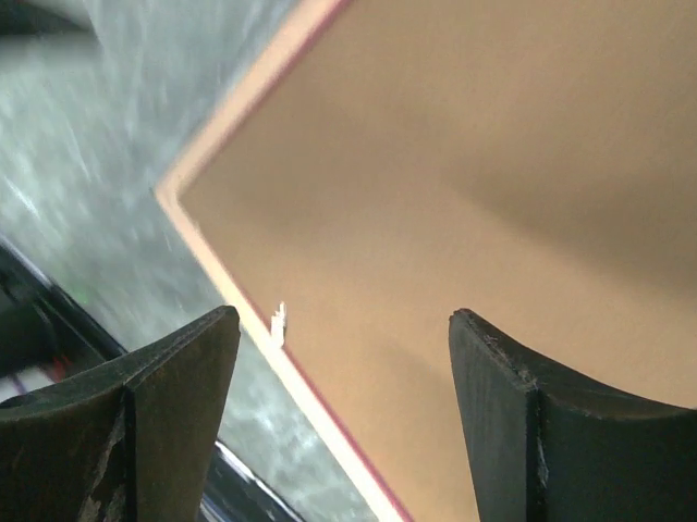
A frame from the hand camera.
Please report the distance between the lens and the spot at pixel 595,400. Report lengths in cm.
7.3 cm
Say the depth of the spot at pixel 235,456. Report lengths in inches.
14.6 in
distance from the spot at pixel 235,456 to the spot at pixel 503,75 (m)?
0.327 m
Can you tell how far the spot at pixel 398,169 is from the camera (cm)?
23.7 cm
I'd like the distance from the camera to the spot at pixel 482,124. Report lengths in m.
0.214 m
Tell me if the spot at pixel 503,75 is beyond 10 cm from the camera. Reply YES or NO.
YES
